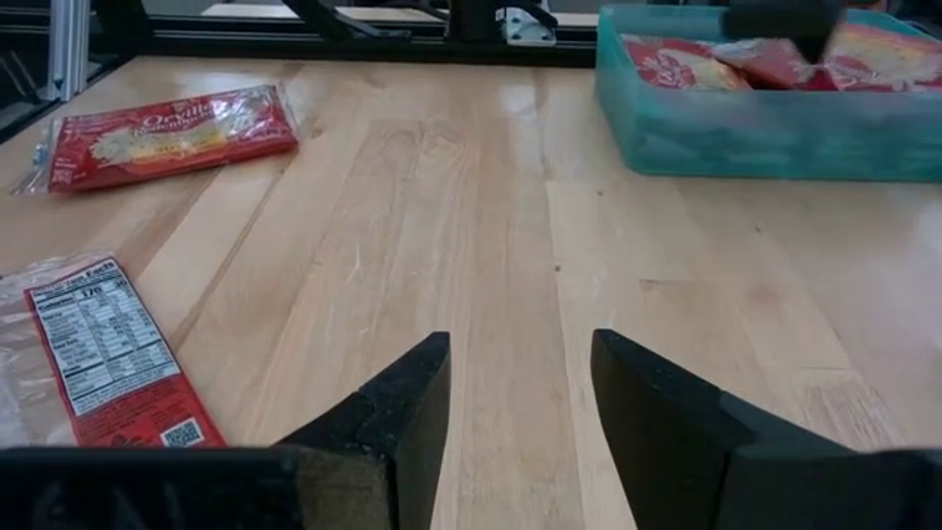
> If the camera swivels sideways, in which direction, left or right, is the red popcorn packet at (115, 147) lost before it is ever centred? Return JSON.
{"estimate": "right"}
> On which side should I place a label so it sits over the red popcorn packet at (115, 147), left or right? Return JSON.
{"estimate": "left"}
> If I add a logo on one half, which half makes it overlap the part of the popcorn bag at (96, 390), right or left? Return JSON.
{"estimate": "left"}
